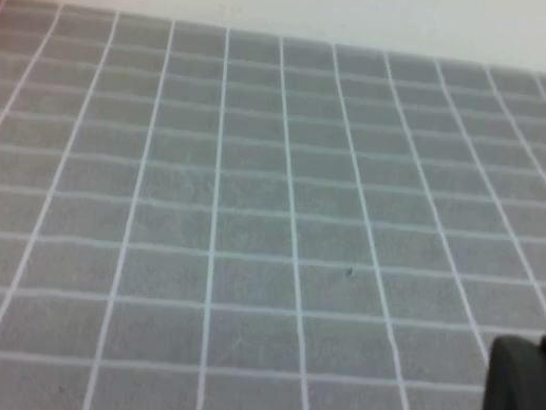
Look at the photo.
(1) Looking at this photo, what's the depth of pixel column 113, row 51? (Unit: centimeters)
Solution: 53.5 cm from the camera.
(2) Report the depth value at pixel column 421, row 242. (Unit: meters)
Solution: Estimated at 0.417 m.
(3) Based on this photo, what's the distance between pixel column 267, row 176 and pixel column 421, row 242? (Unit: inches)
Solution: Around 4.4 in.
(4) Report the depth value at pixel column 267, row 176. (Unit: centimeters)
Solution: Approximately 44.2 cm.
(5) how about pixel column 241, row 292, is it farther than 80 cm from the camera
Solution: nope
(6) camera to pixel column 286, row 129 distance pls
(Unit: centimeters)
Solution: Maybe 49.2 cm.
